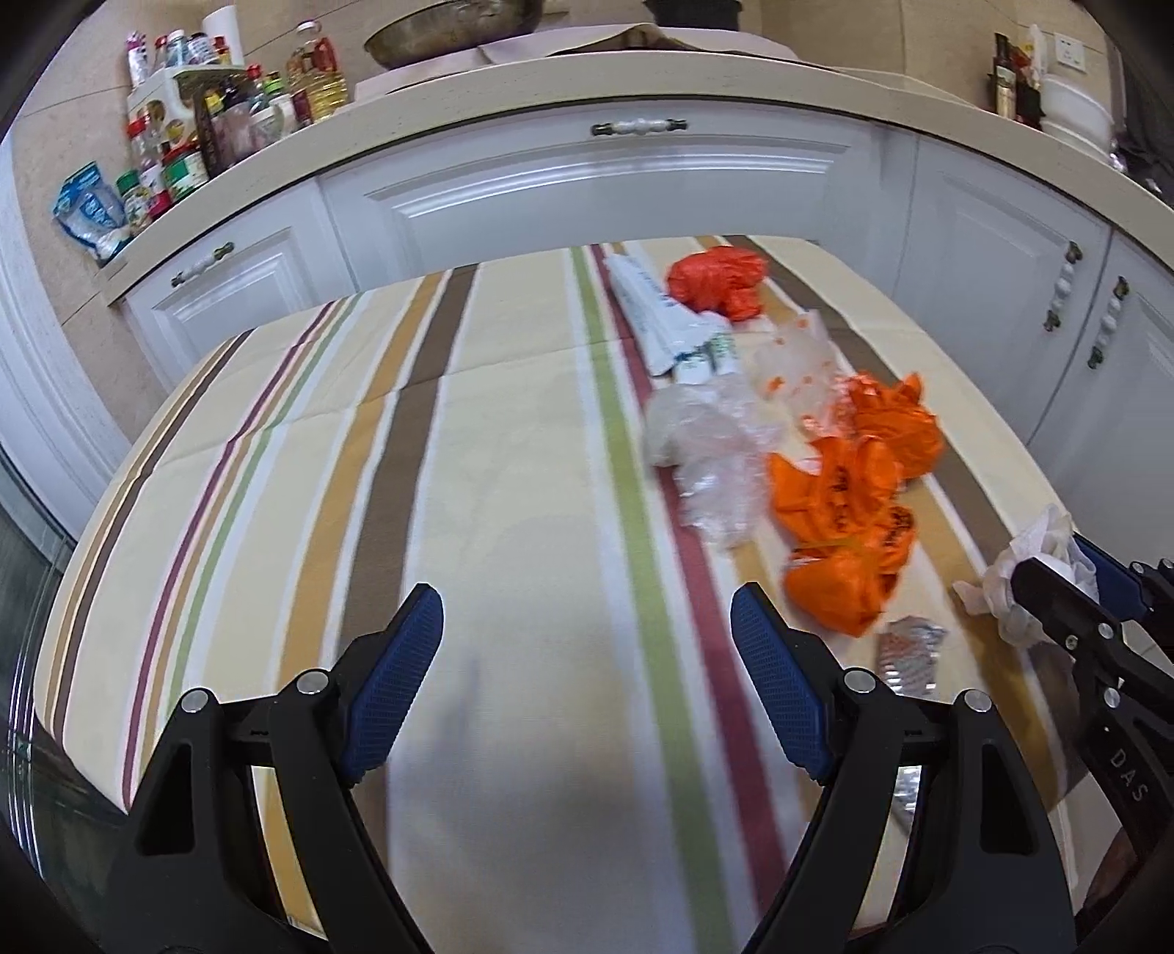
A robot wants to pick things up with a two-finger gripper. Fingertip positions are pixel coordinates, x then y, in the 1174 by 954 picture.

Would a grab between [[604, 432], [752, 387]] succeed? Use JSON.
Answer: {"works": false, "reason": "slips"}

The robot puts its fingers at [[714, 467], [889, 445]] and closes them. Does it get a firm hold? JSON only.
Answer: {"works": false, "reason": "finger_hits_object"}

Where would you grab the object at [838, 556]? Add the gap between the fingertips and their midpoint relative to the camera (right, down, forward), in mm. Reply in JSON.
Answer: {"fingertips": [[660, 514], [812, 451]], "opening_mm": 80, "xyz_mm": [65, 3, 185]}

